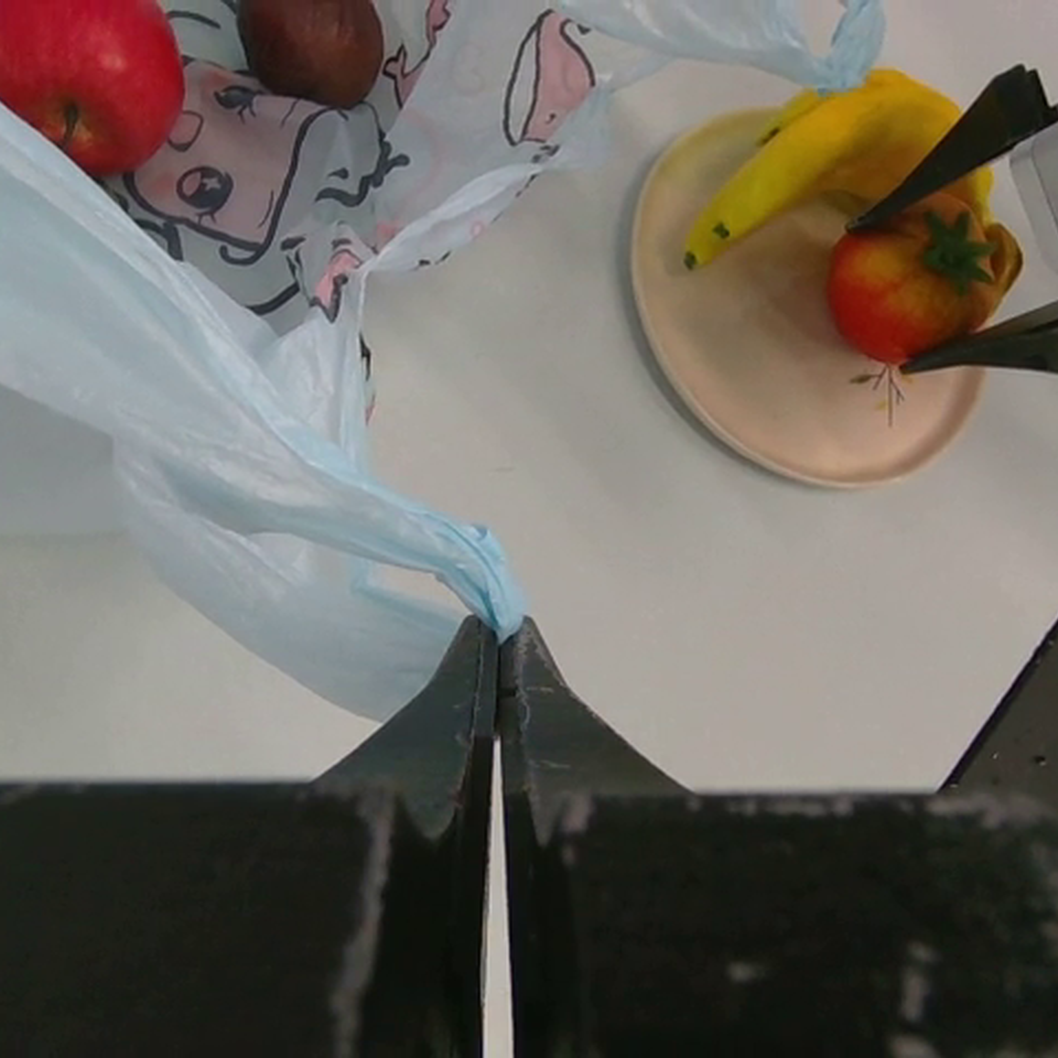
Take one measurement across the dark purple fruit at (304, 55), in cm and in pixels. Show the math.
Actual span ≈ 5.9 cm
Edges: (245, 55), (382, 55)
Apparent span = 382 − 245 = 137 px
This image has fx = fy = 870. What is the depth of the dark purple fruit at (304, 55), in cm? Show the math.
Depth = focal length × actual span / apparent span = 870 × 5.9 / 137 = 37.5 cm
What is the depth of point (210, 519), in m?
0.174
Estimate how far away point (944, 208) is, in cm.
38.9
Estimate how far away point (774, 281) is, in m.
0.444
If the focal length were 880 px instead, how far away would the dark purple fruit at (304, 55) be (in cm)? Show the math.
Depth = focal length × actual span / apparent span = 880 × 5.9 / 137 = 37.9 cm
